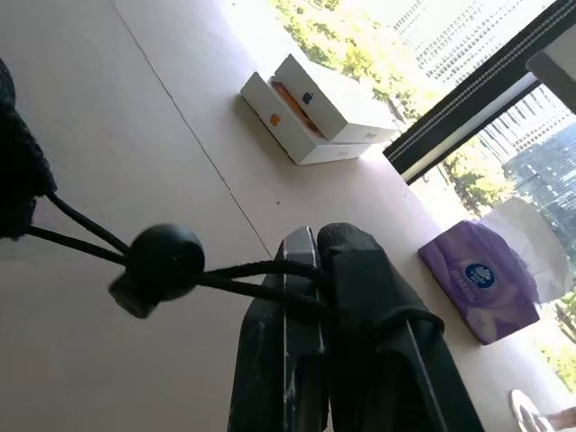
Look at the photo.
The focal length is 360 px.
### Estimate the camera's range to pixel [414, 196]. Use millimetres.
667 mm

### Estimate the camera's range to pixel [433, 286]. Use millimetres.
404 mm

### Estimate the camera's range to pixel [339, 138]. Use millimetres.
356 mm

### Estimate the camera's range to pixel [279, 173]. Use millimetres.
309 mm

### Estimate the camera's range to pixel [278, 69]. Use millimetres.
356 mm

